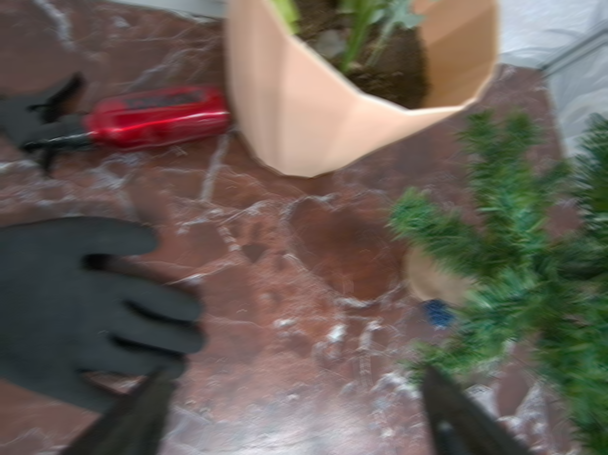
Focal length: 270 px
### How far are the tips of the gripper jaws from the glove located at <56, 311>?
21.5 cm.

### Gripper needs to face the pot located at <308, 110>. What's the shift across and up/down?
Right 0.8 cm, up 7.1 cm.

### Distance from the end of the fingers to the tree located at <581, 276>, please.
24.6 cm.

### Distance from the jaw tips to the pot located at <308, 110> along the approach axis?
12.5 cm.

